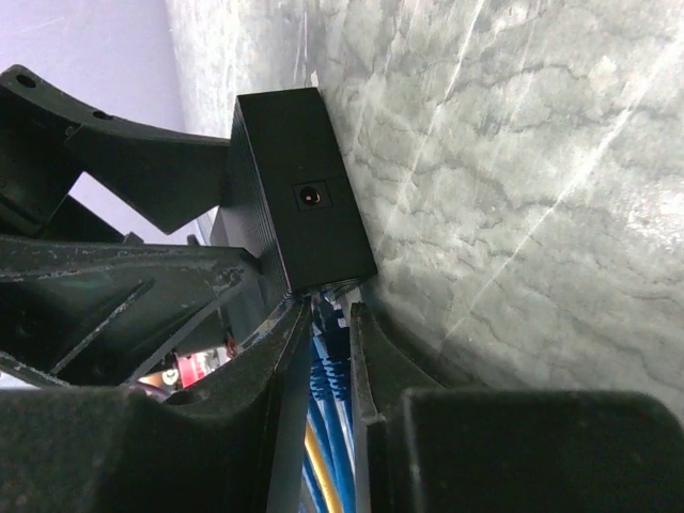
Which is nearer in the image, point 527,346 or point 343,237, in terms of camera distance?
point 527,346

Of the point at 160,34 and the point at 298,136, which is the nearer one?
the point at 298,136

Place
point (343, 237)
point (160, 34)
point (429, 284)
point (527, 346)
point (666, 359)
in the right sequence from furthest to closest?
point (160, 34) > point (343, 237) > point (429, 284) > point (527, 346) > point (666, 359)

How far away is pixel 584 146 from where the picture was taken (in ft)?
0.216

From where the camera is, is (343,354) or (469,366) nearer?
(469,366)

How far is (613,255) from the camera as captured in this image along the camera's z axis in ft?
0.213

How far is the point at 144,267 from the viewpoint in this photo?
15.6 cm

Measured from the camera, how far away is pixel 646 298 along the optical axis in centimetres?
6.2

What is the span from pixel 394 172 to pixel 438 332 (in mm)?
42

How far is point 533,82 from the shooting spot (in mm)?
72

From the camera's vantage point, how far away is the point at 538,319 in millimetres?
82

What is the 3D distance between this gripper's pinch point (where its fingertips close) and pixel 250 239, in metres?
0.044

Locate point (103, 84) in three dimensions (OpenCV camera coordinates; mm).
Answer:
(-310, -222, 601)

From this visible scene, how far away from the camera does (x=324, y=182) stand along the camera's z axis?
14.6 centimetres

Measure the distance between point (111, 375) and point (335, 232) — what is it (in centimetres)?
10.5

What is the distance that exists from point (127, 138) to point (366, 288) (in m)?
0.138

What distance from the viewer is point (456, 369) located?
0.111 m

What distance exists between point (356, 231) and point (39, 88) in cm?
16.9

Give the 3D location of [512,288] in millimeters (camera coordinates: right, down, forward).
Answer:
(32, 6, 86)

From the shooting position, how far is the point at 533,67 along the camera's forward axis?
72 millimetres

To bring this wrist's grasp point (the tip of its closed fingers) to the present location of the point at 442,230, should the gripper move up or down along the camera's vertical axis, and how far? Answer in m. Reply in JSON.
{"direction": "up", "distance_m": 0.024}

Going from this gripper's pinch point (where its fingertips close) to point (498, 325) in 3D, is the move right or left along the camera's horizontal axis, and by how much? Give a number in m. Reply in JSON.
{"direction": "right", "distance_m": 0.035}

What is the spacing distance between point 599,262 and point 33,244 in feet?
0.529

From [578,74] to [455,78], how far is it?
0.029m

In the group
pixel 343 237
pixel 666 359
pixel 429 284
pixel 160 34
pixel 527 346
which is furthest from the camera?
pixel 160 34

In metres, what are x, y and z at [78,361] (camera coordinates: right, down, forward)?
(-0.096, 0.038, 0.170)

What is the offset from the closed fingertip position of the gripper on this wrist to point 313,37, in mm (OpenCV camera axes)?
(-6, -90, 3)
